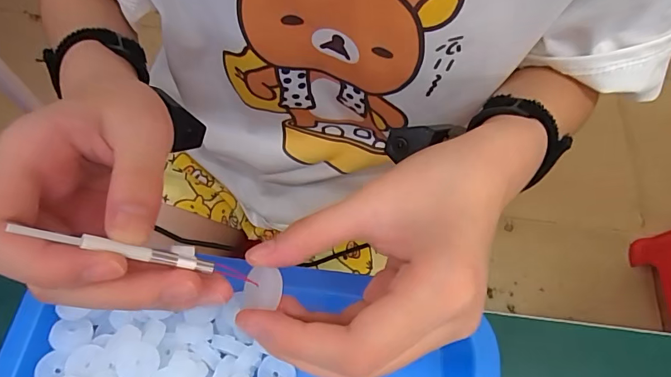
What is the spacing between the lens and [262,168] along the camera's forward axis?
46.0 centimetres

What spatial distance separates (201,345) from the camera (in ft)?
0.794

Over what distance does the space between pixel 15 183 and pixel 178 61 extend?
10.11 inches

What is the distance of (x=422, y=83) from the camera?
323mm

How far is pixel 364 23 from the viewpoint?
28.5cm

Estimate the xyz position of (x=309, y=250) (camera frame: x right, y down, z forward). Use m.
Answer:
(-0.011, 0.025, 0.178)

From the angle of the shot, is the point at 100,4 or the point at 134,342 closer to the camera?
the point at 134,342

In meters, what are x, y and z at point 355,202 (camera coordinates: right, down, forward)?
(0.008, 0.006, 0.181)

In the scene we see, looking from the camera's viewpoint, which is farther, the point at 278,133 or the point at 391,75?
the point at 278,133

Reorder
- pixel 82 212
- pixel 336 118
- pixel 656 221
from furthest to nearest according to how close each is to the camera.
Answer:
pixel 656 221 → pixel 336 118 → pixel 82 212

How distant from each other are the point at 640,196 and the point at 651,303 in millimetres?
299

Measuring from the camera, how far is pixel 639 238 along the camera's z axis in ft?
3.615

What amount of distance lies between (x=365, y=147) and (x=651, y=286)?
3.257 feet

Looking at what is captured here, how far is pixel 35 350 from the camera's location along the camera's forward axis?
0.232 m

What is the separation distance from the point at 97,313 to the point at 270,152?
9.30 inches

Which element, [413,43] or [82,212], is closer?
[82,212]

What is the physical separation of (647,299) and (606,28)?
1029 mm

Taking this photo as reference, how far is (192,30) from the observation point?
341mm

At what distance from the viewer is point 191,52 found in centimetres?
36.2

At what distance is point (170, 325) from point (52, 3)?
270 mm

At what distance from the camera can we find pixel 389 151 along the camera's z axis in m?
0.287

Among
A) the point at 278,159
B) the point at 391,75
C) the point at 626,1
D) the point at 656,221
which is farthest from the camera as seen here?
the point at 656,221

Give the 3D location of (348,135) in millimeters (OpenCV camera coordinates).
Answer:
(13, -53, 434)
